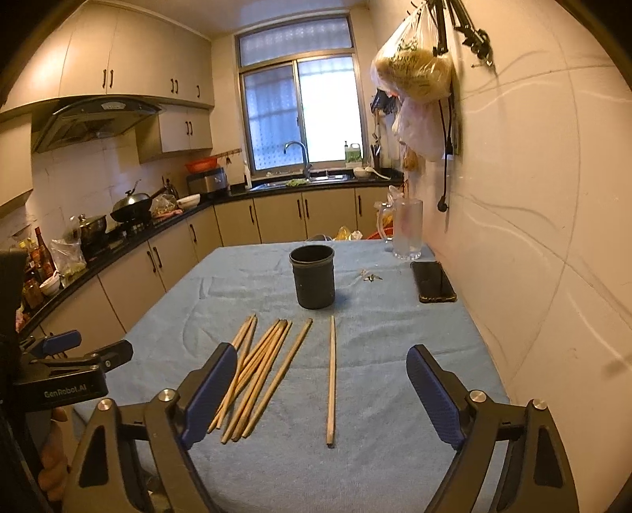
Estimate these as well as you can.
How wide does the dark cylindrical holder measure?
Roughly 7.0 centimetres
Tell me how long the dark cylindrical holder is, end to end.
Roughly 12.4 centimetres
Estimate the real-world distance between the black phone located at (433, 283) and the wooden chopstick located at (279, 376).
Roughly 35.7 centimetres
